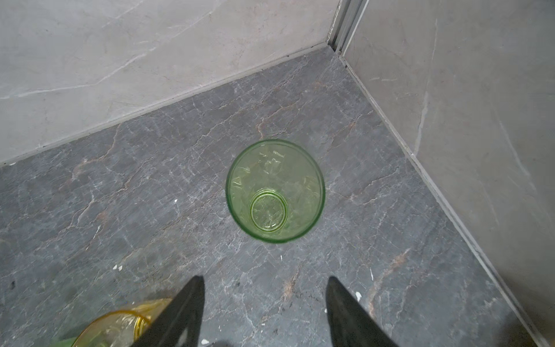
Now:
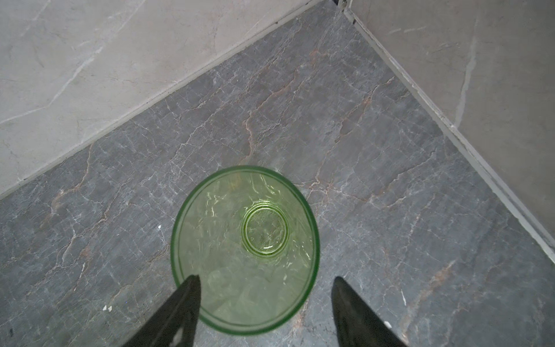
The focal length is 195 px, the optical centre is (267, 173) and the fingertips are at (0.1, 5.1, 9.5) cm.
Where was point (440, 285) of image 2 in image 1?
[398, 266]
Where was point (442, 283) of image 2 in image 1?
[399, 265]
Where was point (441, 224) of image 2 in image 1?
[401, 221]
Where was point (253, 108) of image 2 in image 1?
[265, 116]
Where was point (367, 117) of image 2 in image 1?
[352, 136]
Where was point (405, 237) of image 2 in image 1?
[375, 228]
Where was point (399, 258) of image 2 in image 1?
[369, 243]
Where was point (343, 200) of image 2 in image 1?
[330, 196]
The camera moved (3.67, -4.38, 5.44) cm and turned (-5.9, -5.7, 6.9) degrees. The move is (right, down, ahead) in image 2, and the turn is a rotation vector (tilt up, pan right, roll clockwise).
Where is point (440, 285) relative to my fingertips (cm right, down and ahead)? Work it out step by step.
Match in image 1: (398, 266)
Lens distortion: small
With the camera's turn undone = (398, 266) rotated by (5.9, 5.7, -6.9) degrees = (432, 231)
Parallax in y = 231 - 285 = -54 px
Pixels from centre = 231 - 173 = 58 px
Depth = (focal length * move down - pixels from centre * move ahead) / parallax = (195 * (-4.38) - 58 * 5.44) / (-54) = (-854.1 - 315.52) / (-54) = -1169.62 / (-54) = 21.7 cm
Right of the camera: about 19.4 cm
Down from the camera: about 11.6 cm
From the fingertips = (right, down, depth) - fingertips = (19.4, 11.6, 21.7) - (0.1, 5.1, 9.5) = (19.3, 6.5, 12.2) cm
Between the fingers? no
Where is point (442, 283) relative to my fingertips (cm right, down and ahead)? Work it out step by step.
Match in image 1: (399, 265)
Lens distortion: small
With the camera's turn undone = (399, 265) rotated by (5.9, 5.7, -6.9) degrees = (433, 230)
Parallax in y = 230 - 283 = -53 px
Pixels from centre = 230 - 173 = 57 px
Depth = (focal length * move down - pixels from centre * move ahead) / parallax = (195 * (-4.38) - 57 * 5.44) / (-53) = (-854.1 - 310.08) / (-53) = -1164.18 / (-53) = 22.0 cm
Right of the camera: about 19.8 cm
Down from the camera: about 11.6 cm
From the fingertips = (right, down, depth) - fingertips = (19.8, 11.6, 22.0) - (0.1, 5.1, 9.5) = (19.7, 6.5, 12.5) cm
Between the fingers? no
